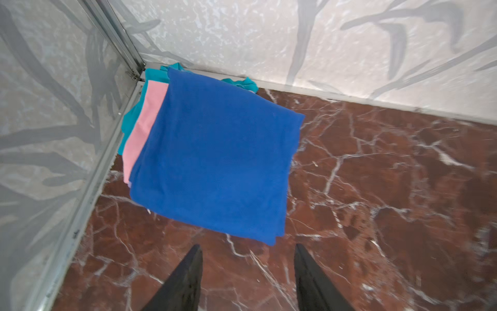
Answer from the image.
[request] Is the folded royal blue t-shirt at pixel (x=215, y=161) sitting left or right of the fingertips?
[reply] Left
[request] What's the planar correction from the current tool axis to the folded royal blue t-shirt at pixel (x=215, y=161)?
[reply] Left 4.7 centimetres, down 4.3 centimetres
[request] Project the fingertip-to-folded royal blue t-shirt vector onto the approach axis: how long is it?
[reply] Roughly 17.8 centimetres
